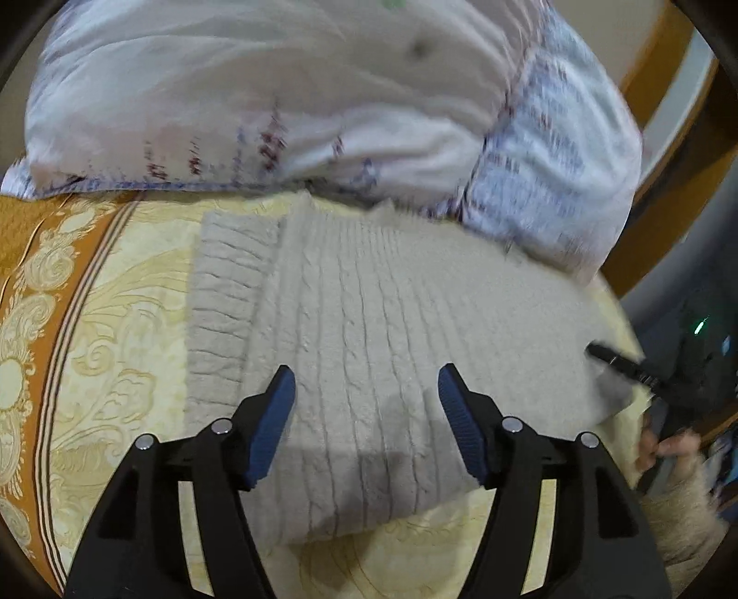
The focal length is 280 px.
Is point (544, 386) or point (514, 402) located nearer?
point (514, 402)

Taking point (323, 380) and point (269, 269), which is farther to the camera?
point (269, 269)

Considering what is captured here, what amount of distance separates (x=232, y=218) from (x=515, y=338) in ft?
0.76

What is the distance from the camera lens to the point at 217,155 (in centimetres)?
17.2

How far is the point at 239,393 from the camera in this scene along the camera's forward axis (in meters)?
0.12

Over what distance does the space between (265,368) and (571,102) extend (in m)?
0.43

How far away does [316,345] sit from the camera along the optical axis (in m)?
0.14

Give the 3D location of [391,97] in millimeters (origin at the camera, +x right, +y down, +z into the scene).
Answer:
(20, -170, 192)

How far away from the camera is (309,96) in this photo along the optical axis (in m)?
0.17

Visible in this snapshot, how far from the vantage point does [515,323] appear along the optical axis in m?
0.22

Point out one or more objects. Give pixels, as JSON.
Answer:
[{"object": "beige cable-knit sweater", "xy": [392, 323]}]

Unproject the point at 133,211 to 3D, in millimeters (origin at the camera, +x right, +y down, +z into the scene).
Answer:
(-190, -72, 162)

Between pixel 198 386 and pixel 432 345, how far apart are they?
133 mm

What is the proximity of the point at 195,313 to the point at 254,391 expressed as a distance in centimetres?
5.5

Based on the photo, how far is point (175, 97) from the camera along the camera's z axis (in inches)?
4.68

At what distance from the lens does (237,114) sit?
153 mm

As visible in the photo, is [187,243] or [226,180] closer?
[187,243]

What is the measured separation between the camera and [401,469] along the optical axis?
0.369ft
